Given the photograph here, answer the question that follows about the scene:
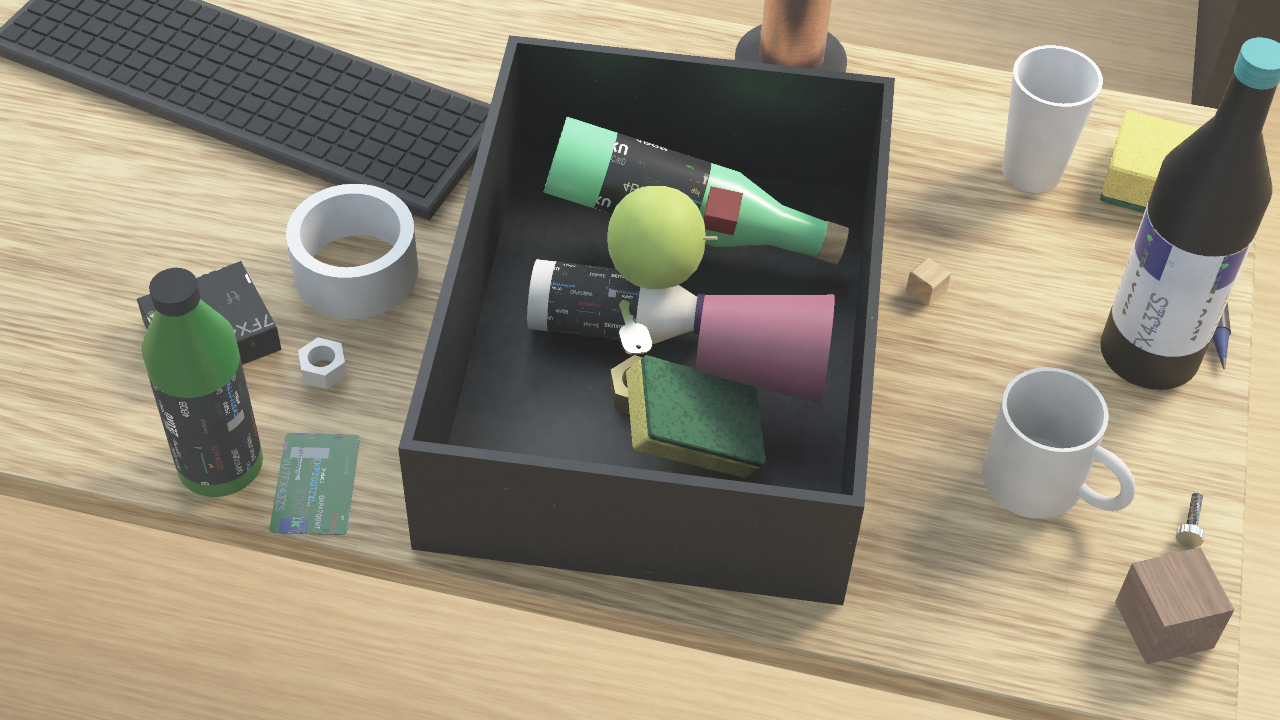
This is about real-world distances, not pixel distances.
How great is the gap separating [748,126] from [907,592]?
40.9 centimetres

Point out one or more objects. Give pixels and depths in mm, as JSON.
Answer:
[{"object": "cup", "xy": [768, 341], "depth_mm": 1273}]

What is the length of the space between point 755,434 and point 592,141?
255mm

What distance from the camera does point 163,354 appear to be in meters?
1.187

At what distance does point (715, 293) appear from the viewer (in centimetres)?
142.4

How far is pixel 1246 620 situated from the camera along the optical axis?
7.044 ft

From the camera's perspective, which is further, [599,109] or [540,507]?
[599,109]

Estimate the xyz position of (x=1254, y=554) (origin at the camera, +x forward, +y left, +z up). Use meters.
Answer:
(2.204, -0.737, -0.233)

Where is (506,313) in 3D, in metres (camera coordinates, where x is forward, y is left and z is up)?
(1.406, 0.102, 0.036)

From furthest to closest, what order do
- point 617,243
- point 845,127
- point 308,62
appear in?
point 308,62
point 845,127
point 617,243

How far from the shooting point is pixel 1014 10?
2809mm

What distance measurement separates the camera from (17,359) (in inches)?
53.95

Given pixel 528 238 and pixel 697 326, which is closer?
pixel 697 326

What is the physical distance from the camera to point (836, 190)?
4.908ft

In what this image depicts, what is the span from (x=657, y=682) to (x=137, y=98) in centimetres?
91.2

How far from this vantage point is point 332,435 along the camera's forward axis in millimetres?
1333

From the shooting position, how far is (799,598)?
4.123ft

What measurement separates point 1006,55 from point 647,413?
1.657 meters
